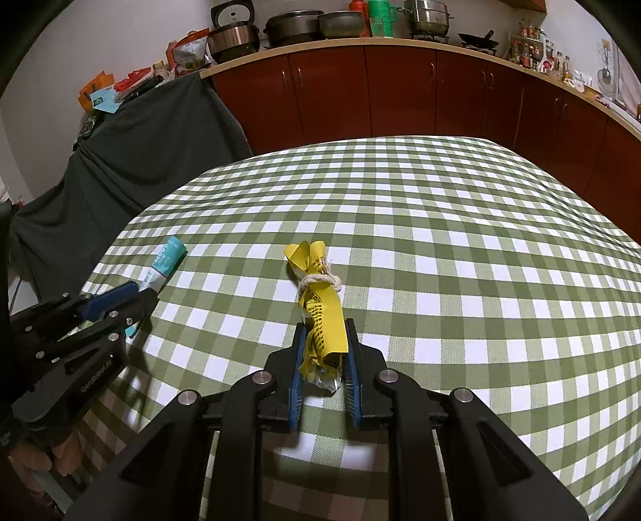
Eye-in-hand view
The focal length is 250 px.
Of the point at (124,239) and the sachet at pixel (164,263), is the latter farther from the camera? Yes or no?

No

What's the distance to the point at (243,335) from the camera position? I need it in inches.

Roughly 5.4 in.

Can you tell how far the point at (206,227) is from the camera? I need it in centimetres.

It's about 20.7 cm away.

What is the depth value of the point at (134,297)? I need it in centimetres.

It's 13.6 cm away.

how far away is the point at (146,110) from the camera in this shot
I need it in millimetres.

I'd estimate 764 mm.

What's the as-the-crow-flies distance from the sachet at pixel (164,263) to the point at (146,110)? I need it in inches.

48.1 in or so.

